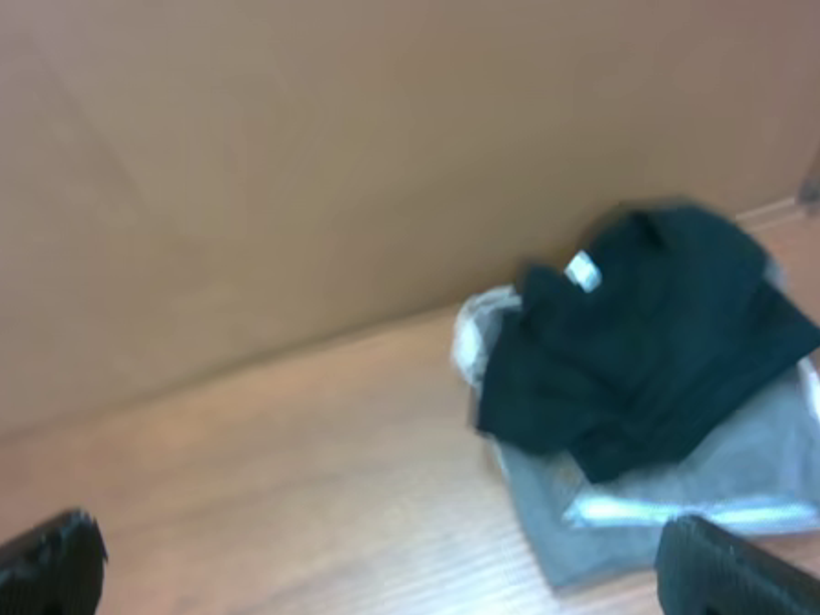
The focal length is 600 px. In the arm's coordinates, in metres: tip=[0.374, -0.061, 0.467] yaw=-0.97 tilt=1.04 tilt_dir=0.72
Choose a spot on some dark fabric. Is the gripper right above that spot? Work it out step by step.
Dark fabric: pixel (626, 363)
Where the gripper would land: below the picture
Error right in the picture: about 0.129 m
Error up in the picture: about 0.226 m
Picture right, in the arm's axes = (cos(yaw), sin(yaw)) = (cos(-0.97), sin(-0.97)) = (0.565, -0.825)
Picture up, in the arm's axes = (-sin(yaw), cos(yaw)) = (0.825, 0.565)
Move = error right * picture right + error up * picture up = 0.129 * (0.565, -0.825) + 0.226 * (0.825, 0.565) = (0.259, 0.021) m
New position = tip + move = (0.374, -0.061) + (0.259, 0.021) = (0.633, -0.040) m
Distance to move = sqrt(0.259^2 + 0.021^2) = 0.260 m
Lined up (within 0.02 m)? 0.260 >= 0.02, so no
